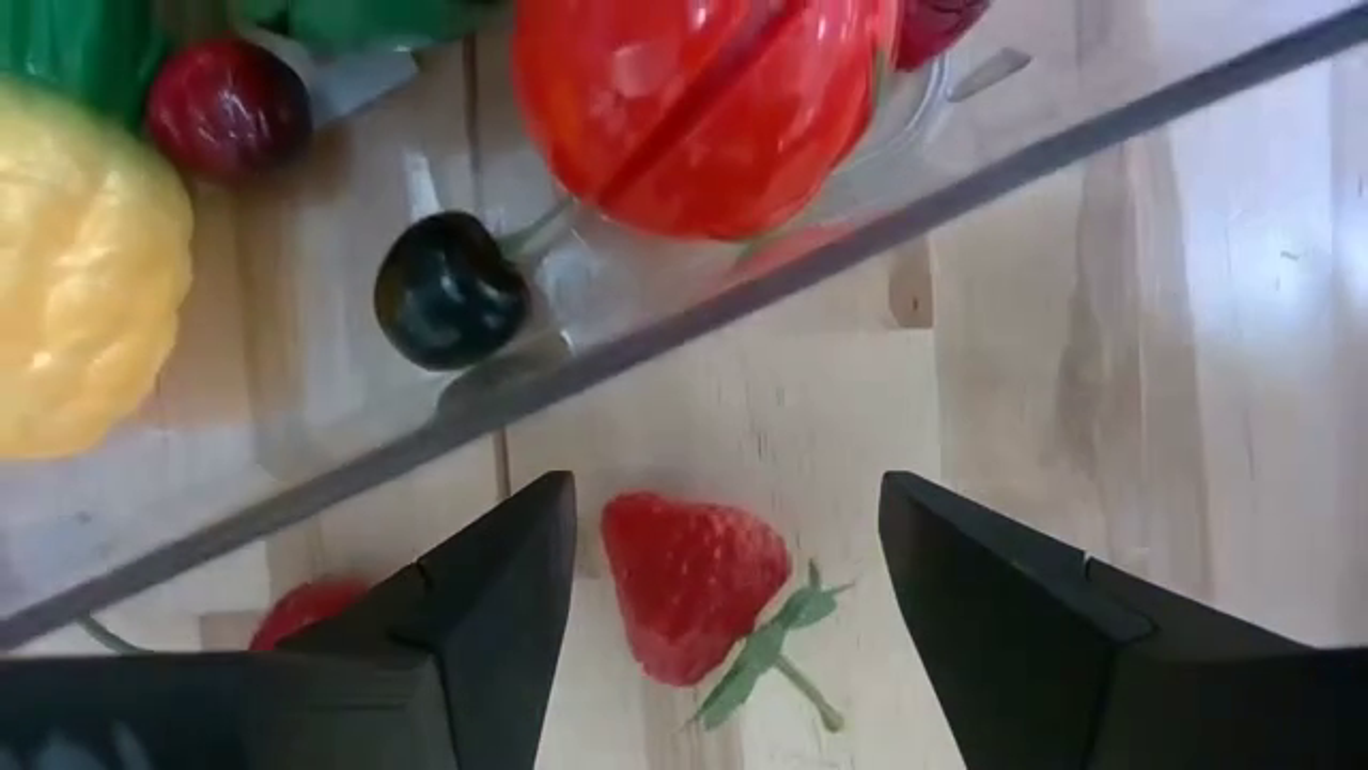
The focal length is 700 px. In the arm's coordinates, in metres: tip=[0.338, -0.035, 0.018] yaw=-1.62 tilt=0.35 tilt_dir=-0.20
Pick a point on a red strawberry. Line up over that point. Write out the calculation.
Red strawberry: at (693, 582)
Spot straight below the gripper: (727, 476)
Offset right in the image ~ -0.008 m
Offset up in the image ~ -0.015 m
Image right, in the arm's axes = (cos(yaw), sin(yaw)) = (cos(-1.62), sin(-1.62)) = (-0.049, -0.999)
Image up, in the arm's axes = (-sin(yaw), cos(yaw)) = (0.999, -0.049)
Move = offset right * image right + offset up * image up = -0.008 * (-0.049, -0.999) + (-0.015) * (0.999, -0.049) = (-0.015, 0.009) m
Goal = tip + move = (0.338, -0.035) + (-0.015, 0.009) = (0.323, -0.026) m
Distance to move = sqrt((-0.015)**2 + 0.009**2) = 0.017 m
Lined up already (within 0.02 m)? 0.017 < 0.02, so yes
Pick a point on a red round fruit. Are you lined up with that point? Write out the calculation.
Red round fruit: at (695, 108)
Spot straight below the gripper: (727, 476)
Offset right in the image ~ -0.011 m
Offset up in the image ~ 0.052 m
Image right, in the arm's axes = (cos(yaw), sin(yaw)) = (cos(-1.62), sin(-1.62)) = (-0.049, -0.999)
Image up, in the arm's axes = (-sin(yaw), cos(yaw)) = (0.999, -0.049)
Move = offset right * image right + offset up * image up = -0.011 * (-0.049, -0.999) + 0.052 * (0.999, -0.049) = (0.052, 0.008) m
Goal = tip + move = (0.338, -0.035) + (0.052, 0.008) = (0.390, -0.027) m
Distance to move = sqrt(0.052**2 + 0.008**2) = 0.053 m
Lined up (within 0.02 m)? 0.053 >= 0.02, so no
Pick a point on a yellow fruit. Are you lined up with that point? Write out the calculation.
Yellow fruit: at (78, 270)
Spot straight below the gripper: (727, 476)
Offset right in the image ~ -0.091 m
Offset up in the image ~ 0.033 m
Image right, in the arm's axes = (cos(yaw), sin(yaw)) = (cos(-1.62), sin(-1.62)) = (-0.049, -0.999)
Image up, in the arm's axes = (-sin(yaw), cos(yaw)) = (0.999, -0.049)
Move = offset right * image right + offset up * image up = -0.091 * (-0.049, -0.999) + 0.033 * (0.999, -0.049) = (0.037, 0.089) m
Goal = tip + move = (0.338, -0.035) + (0.037, 0.089) = (0.375, 0.054) m
Distance to move = sqrt(0.037**2 + 0.089**2) = 0.096 m
Lined up (within 0.02 m)? 0.096 >= 0.02, so no
